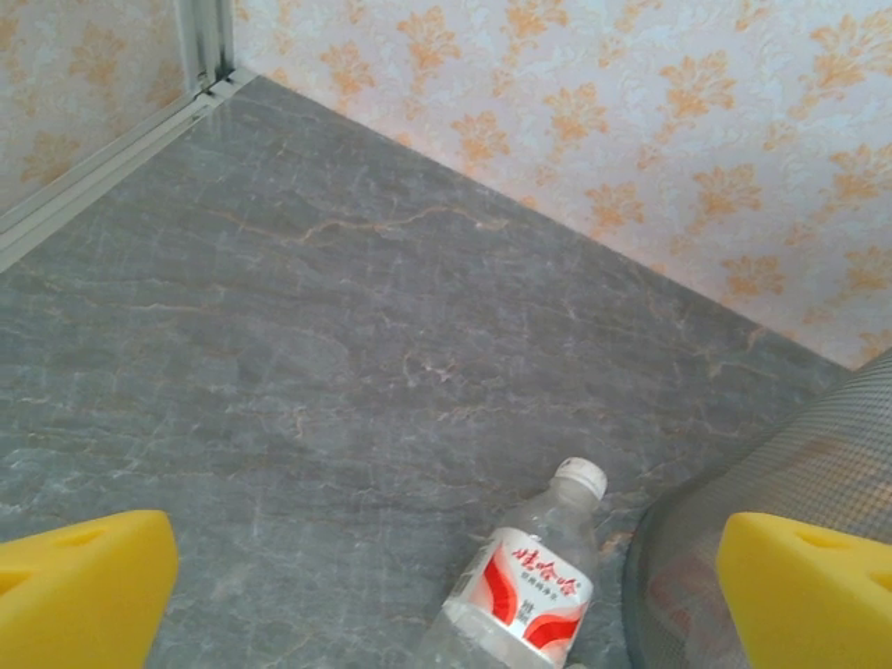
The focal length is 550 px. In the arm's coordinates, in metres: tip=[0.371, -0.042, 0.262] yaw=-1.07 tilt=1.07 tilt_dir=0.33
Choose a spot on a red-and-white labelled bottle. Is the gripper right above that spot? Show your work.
Red-and-white labelled bottle: pixel (523, 587)
Spot straight below the gripper: (313, 651)
Offset right in the picture: about 0.098 m
Offset up in the picture: about 0.027 m
Picture right, in the arm's axes = (cos(yaw), sin(yaw)) = (cos(-1.07), sin(-1.07)) = (0.480, -0.877)
Picture up, in the arm's axes = (-sin(yaw), cos(yaw)) = (0.877, 0.480)
Move = offset right * picture right + offset up * picture up = 0.098 * (0.480, -0.877) + 0.027 * (0.877, 0.480) = (0.071, -0.073) m
New position = tip + move = (0.371, -0.042) + (0.071, -0.073) = (0.442, -0.115) m
Distance to move = sqrt(0.071^2 + (-0.073)^2) = 0.102 m
Lined up (within 0.02 m)? 0.102 >= 0.02, so no
